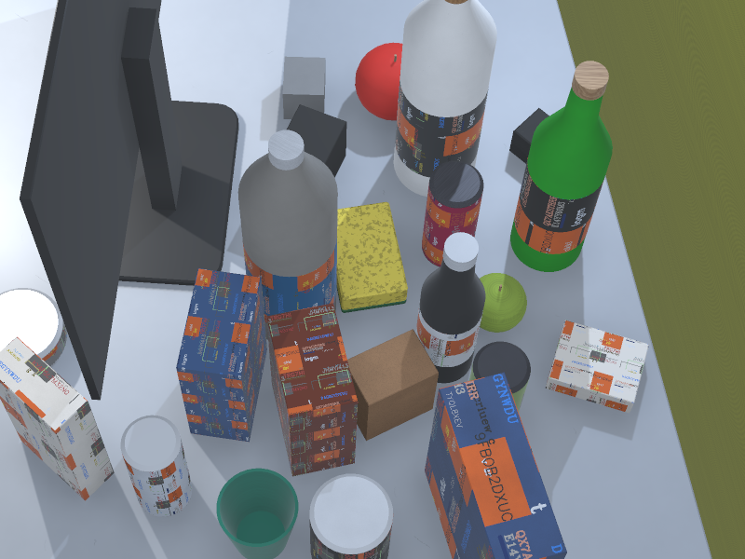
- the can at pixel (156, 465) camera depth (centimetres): 131
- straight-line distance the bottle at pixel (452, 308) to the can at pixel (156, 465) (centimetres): 30
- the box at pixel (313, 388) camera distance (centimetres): 132
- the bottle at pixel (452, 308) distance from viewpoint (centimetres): 136
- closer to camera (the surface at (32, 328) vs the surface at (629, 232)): surface at (32, 328)
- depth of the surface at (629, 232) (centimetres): 224
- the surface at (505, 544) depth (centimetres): 121
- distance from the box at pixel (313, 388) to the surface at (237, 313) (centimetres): 10
